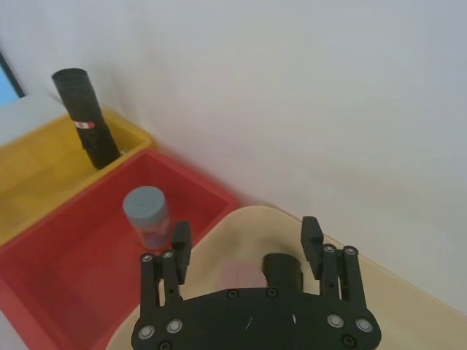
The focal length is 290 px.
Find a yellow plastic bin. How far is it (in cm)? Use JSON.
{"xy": [46, 167], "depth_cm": 47.9}
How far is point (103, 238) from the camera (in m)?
0.395
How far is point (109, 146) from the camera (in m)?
0.453
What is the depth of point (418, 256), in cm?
25.7
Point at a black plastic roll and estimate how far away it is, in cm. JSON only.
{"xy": [71, 82], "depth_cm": 37.3}
